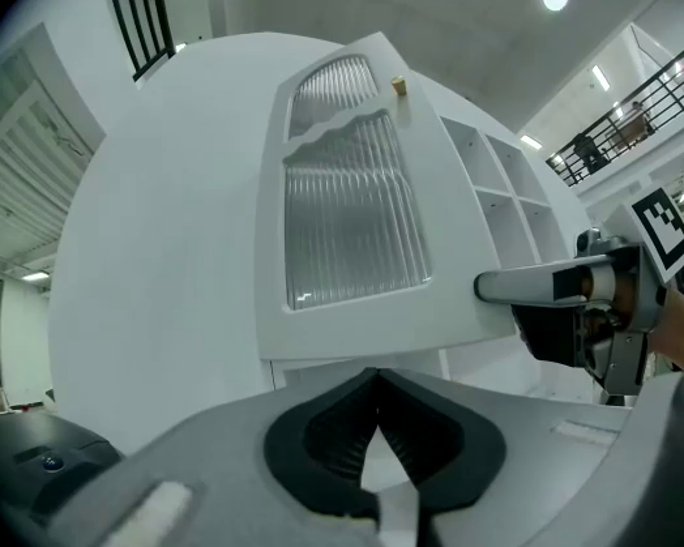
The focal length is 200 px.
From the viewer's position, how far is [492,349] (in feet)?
1.850

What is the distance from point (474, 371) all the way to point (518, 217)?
20.49 inches

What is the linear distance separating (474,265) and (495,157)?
0.663 metres

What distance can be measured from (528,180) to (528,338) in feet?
2.801

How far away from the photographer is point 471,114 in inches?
39.19

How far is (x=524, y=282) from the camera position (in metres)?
0.096

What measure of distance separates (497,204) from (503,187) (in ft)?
0.196

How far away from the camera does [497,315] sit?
123 mm

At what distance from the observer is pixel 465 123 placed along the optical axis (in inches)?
20.29

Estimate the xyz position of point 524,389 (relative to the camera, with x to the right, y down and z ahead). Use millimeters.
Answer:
(719, 483, 525)

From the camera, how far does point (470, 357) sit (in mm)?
542

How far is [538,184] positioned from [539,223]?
0.165 metres

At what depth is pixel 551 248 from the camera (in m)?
0.487

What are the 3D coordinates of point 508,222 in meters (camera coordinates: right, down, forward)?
(0.507, -0.161, 0.469)

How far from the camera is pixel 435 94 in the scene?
0.961 meters

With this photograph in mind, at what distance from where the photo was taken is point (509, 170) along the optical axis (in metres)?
0.630

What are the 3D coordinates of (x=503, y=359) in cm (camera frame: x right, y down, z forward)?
(59.4, 33.1, 55.6)

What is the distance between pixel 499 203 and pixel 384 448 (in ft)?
2.410
